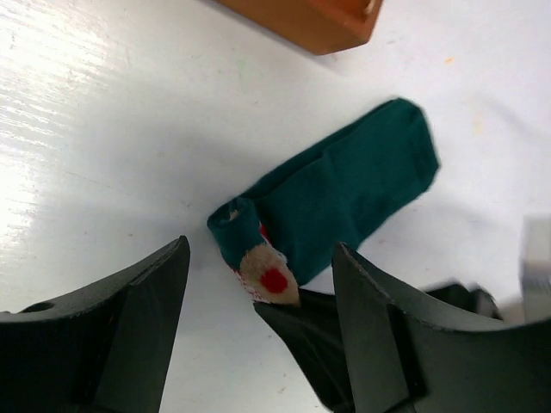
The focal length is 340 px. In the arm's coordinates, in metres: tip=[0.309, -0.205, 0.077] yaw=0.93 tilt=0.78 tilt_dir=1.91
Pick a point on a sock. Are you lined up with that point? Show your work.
Sock: pixel (336, 191)
Spot straight below the gripper: (222, 220)
Offset right in the image ≈ 0.088 m
Offset up in the image ≈ 0.007 m
Image right, in the arm's axes = (cos(yaw), sin(yaw)) = (cos(0.93), sin(0.93)) = (0.598, 0.802)
Image up, in the arm's axes = (-sin(yaw), cos(yaw)) = (-0.802, 0.598)
Move = offset right × image right + offset up × image up = 0.088 × (0.598, 0.802) + 0.007 × (-0.802, 0.598) = (0.047, 0.075) m
New position = tip + move = (0.309, -0.205) + (0.047, 0.075) = (0.356, -0.130) m
Distance to move = √(0.047² + 0.075²) = 0.089 m
Lined up (within 0.02 m)? 0.089 ≥ 0.02, so no
